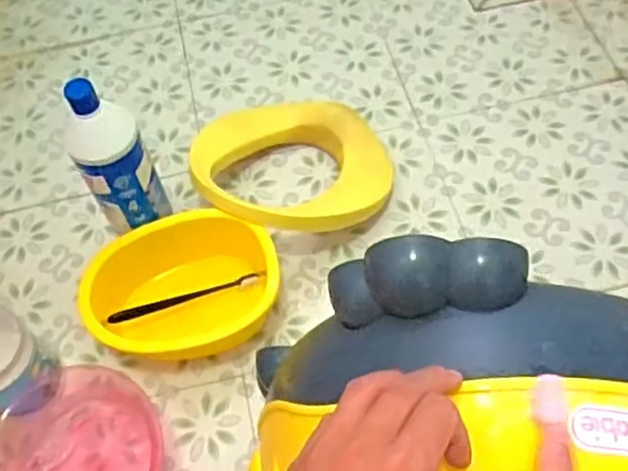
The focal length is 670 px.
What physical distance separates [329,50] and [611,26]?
1.438 ft

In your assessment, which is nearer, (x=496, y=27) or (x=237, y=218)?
(x=237, y=218)

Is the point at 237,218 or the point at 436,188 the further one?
the point at 436,188

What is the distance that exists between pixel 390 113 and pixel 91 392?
1.777 ft

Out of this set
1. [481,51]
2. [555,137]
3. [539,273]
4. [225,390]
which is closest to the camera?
[225,390]

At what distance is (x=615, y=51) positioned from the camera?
1015 mm

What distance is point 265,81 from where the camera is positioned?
1.00 m

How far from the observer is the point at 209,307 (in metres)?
0.79

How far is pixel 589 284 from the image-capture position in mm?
815

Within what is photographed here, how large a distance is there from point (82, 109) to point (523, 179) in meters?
0.56

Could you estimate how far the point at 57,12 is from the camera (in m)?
1.11

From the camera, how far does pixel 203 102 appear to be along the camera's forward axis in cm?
97.6

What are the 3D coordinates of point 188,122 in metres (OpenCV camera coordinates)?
(-0.179, -0.161, 0.958)

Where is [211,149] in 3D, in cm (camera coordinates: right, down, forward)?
(-12.6, -10.6, 82.1)

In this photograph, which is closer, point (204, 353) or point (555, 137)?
point (204, 353)

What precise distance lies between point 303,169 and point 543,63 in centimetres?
40.4

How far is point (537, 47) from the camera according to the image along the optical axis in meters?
1.03

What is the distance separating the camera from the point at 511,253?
0.39 metres

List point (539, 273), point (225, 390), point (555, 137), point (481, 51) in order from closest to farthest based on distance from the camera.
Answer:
point (225, 390) < point (539, 273) < point (555, 137) < point (481, 51)

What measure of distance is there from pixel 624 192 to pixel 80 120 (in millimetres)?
668

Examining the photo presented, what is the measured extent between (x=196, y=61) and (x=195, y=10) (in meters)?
0.12

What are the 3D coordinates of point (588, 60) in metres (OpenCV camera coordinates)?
(0.407, -0.260, 1.006)

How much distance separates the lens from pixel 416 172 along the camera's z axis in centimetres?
89.8
